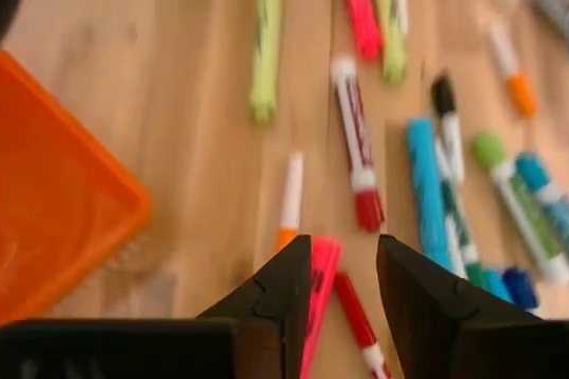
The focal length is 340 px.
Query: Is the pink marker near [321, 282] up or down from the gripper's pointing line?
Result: down
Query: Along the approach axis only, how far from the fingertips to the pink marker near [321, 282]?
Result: 7.4 centimeters
